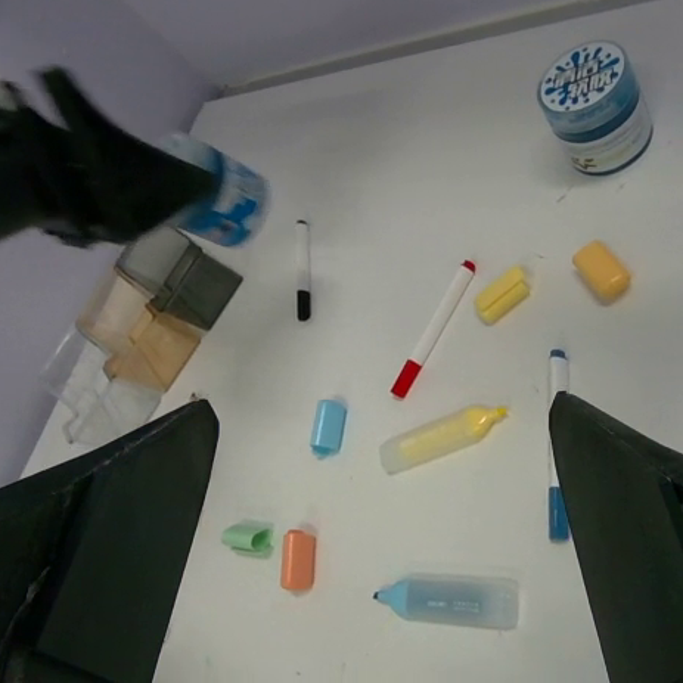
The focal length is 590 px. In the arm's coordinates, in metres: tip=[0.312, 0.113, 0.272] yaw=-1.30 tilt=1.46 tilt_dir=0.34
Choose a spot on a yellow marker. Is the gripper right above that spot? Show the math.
Yellow marker: pixel (509, 291)
Where the gripper would land: (635, 564)
Gap right in the picture ≈ -0.042 m
Gap up in the picture ≈ 0.192 m
Picture right, in the arm's axes = (cos(yaw), sin(yaw)) = (cos(-1.30), sin(-1.30)) = (0.267, -0.964)
Picture up, in the arm's axes = (-sin(yaw), cos(yaw)) = (0.964, 0.267)
Move = gap right × picture right + gap up × picture up = -0.042 × (0.267, -0.964) + 0.192 × (0.964, 0.267) = (0.174, 0.092) m
New position = tip + move = (0.312, 0.113) + (0.174, 0.092) = (0.486, 0.205) m
Distance to move = √(0.174² + 0.092²) = 0.197 m
Lined up (within 0.02 m)? 0.197 ≥ 0.02, so no
